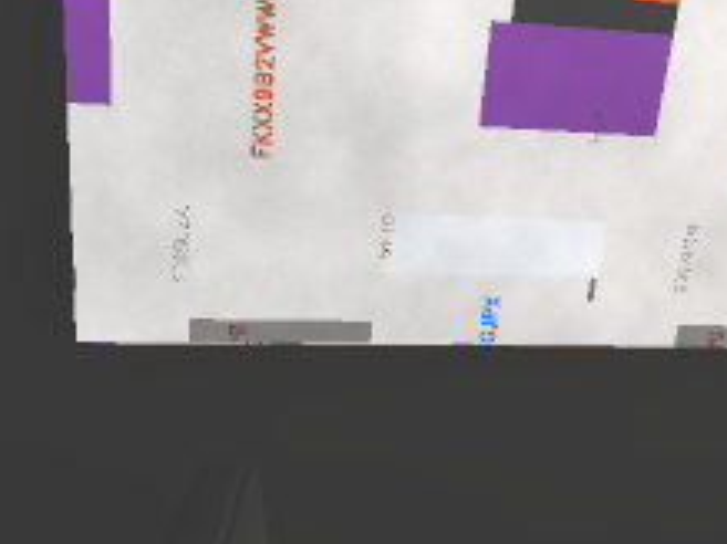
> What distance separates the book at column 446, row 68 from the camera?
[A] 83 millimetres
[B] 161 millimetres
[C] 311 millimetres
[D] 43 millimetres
C
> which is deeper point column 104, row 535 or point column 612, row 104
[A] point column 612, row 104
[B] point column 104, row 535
B
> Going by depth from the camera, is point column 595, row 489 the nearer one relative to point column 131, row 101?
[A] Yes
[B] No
B
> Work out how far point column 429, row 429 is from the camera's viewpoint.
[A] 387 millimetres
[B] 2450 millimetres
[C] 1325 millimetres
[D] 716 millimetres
A
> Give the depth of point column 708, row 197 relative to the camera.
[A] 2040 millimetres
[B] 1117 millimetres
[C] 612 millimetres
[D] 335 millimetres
D
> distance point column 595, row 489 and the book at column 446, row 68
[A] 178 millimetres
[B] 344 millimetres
A
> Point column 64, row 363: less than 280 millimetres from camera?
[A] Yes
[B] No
B
